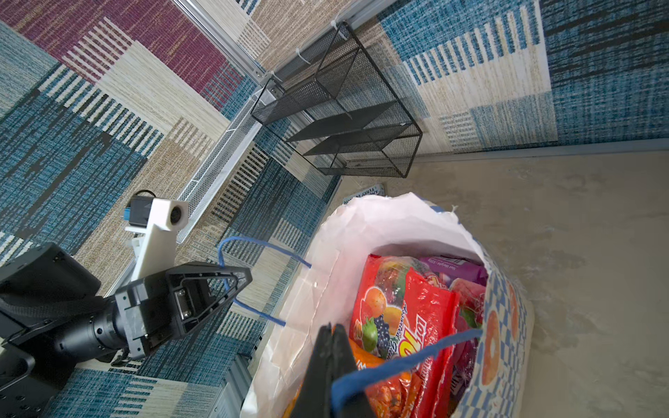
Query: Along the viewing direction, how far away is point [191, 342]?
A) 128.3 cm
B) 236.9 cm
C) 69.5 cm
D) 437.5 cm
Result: C) 69.5 cm
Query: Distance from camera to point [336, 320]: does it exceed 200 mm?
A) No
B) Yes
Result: B) Yes
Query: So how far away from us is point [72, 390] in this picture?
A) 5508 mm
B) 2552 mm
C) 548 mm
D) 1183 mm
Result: C) 548 mm
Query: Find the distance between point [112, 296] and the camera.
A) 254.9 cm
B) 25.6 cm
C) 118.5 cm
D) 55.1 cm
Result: B) 25.6 cm
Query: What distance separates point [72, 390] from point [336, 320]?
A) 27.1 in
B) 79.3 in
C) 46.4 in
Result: A) 27.1 in
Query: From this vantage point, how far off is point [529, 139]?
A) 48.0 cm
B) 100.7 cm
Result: A) 48.0 cm
